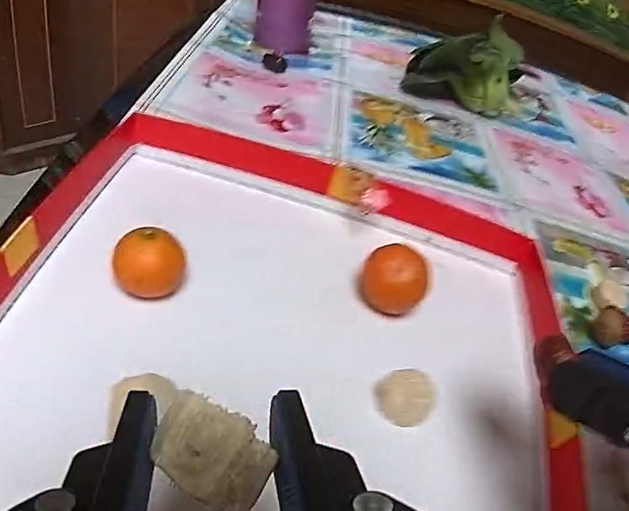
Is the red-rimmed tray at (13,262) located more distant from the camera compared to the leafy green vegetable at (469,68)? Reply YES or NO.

NO

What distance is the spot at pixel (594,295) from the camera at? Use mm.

The estimated depth of the spot at pixel (594,295) from the camera is 319mm.

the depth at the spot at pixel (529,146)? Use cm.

The estimated depth of the spot at pixel (529,146) from the camera is 47.7cm.

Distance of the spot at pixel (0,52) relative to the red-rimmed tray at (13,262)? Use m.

The distance from the red-rimmed tray at (13,262) to the spot at pixel (0,52) is 1.333m.

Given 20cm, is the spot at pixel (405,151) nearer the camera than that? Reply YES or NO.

NO

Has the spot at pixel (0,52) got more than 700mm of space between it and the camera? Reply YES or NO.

YES

